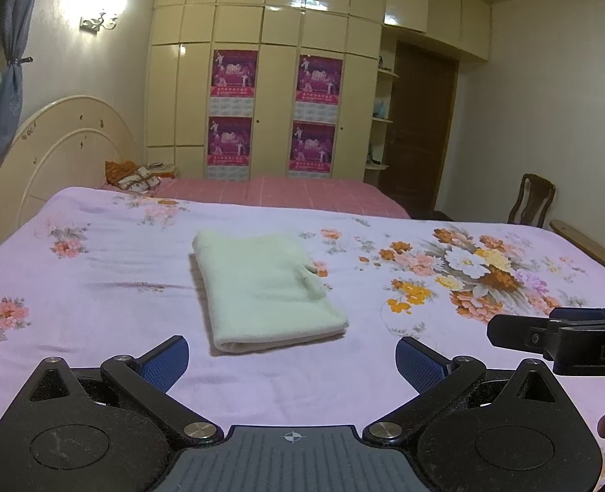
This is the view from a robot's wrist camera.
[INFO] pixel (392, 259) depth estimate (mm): 680
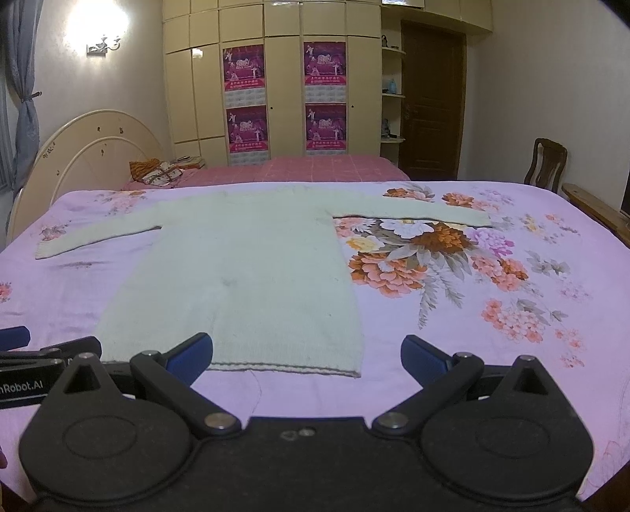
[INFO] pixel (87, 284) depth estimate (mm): 425
